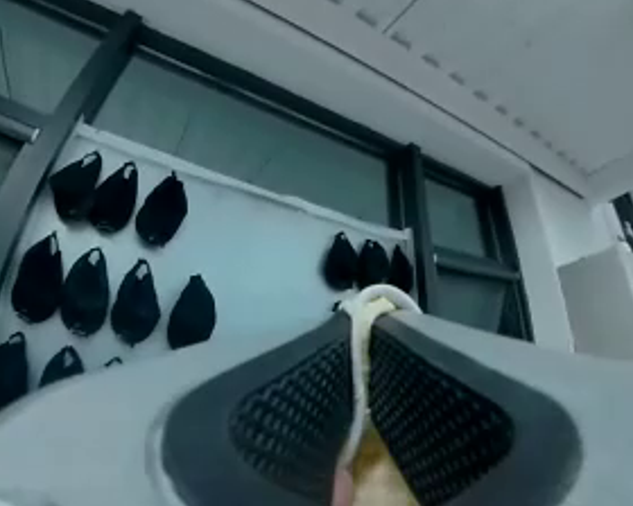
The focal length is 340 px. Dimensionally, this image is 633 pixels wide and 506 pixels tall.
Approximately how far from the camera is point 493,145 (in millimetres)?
2004

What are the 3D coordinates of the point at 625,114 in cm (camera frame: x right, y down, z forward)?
(240.9, -91.9, 187.5)

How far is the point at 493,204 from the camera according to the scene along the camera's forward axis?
239.3 cm

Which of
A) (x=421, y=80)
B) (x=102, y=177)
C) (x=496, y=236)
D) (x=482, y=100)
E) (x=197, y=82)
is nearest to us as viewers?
(x=102, y=177)

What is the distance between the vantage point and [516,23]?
1335 mm

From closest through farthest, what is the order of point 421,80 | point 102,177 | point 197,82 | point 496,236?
1. point 102,177
2. point 197,82
3. point 421,80
4. point 496,236

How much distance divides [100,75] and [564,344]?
273.8 centimetres

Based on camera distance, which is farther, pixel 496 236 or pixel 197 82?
pixel 496 236

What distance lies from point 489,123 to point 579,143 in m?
1.11

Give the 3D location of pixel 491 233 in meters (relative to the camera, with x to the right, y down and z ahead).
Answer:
(1.284, -0.090, 2.357)

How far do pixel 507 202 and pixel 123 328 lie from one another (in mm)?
2460

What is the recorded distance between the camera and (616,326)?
157.0cm

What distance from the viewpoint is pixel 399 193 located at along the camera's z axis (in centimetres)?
195.5

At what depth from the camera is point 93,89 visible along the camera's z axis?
1095 mm

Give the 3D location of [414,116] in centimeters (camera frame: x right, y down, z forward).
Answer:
(54.4, -74.3, 172.6)

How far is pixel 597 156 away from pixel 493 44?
1899mm

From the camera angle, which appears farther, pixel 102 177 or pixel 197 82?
pixel 197 82

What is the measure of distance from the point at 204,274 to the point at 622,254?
2.20 m

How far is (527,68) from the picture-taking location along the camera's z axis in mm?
1621

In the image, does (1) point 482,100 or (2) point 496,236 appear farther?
(2) point 496,236

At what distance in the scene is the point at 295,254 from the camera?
1.48m

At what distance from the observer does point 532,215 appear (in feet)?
7.02

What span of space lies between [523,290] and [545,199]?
0.73 metres
